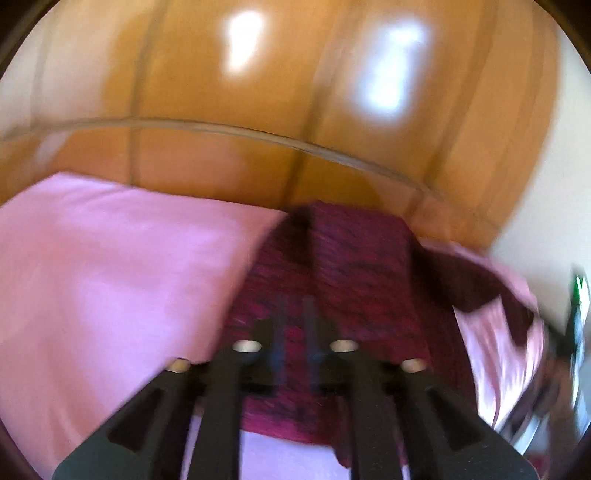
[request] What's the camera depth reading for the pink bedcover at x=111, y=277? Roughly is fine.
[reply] 25 centimeters
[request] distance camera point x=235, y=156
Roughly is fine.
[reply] 48 centimeters
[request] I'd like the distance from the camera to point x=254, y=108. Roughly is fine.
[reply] 42 centimeters
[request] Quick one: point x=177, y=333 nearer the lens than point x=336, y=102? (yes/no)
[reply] yes
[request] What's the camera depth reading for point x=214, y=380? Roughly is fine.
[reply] 6 centimeters
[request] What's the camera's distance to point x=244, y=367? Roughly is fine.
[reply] 7 centimeters
